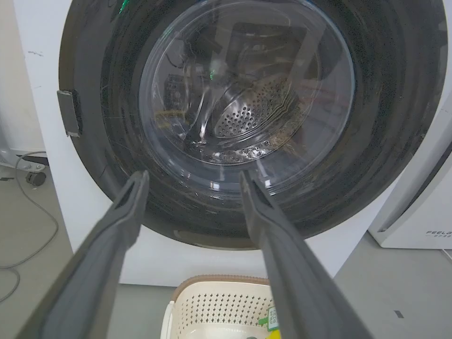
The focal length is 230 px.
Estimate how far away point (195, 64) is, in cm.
34.7
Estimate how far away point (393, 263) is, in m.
0.714
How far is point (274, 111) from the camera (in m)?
0.391
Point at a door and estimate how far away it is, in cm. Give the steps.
Location: (384, 117)
Edges: (64, 125), (429, 125)
Apparent size = 429 - 64 = 365 px
Physical size: about 48.8 cm
Depth = focal length * physical size / apparent size = 230 * 48.8 / 365 = 30.8 cm
